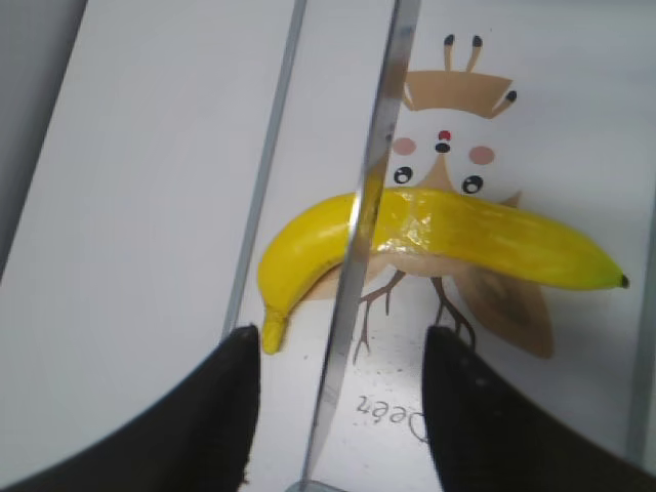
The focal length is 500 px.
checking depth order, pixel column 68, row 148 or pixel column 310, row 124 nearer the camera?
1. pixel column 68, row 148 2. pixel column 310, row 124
2. pixel column 310, row 124
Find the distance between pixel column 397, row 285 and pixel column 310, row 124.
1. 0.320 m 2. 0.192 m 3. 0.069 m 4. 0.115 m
4. 0.115 m
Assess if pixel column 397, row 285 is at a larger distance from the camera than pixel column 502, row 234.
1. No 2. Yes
2. Yes
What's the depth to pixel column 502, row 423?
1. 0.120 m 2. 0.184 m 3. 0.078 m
3. 0.078 m
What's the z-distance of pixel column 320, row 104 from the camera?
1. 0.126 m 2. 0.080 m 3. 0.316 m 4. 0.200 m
3. 0.316 m
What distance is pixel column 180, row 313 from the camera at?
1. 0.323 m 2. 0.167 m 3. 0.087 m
1. 0.323 m
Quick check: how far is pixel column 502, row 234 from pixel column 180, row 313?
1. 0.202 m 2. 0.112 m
1. 0.202 m
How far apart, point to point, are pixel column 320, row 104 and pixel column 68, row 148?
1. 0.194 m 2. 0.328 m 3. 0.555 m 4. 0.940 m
1. 0.194 m
